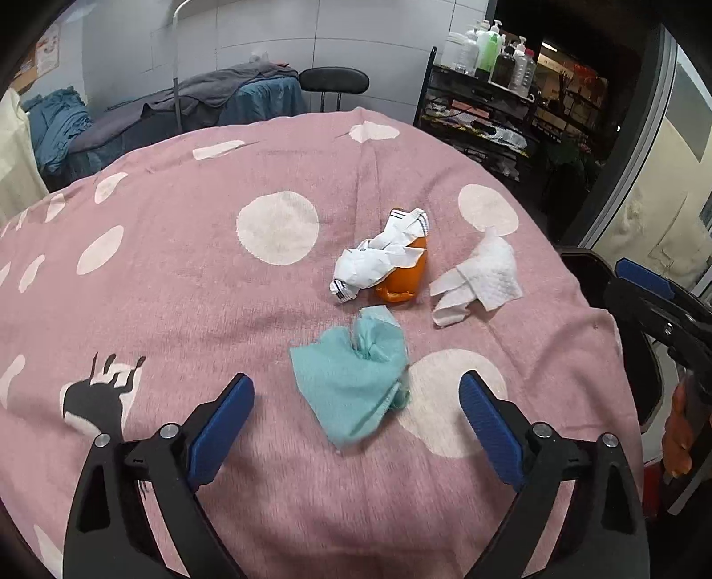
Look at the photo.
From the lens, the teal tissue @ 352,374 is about 11.9cm away.
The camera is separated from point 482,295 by 16.3cm.
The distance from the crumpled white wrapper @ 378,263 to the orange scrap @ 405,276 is 2.7cm.
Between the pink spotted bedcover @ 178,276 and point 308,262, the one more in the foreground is the pink spotted bedcover @ 178,276.
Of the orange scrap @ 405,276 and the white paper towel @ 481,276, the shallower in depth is the white paper towel.
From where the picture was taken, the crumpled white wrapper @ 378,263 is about 18.3cm away.
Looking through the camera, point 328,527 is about 8.1cm away.
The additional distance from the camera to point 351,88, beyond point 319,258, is 71.5cm.
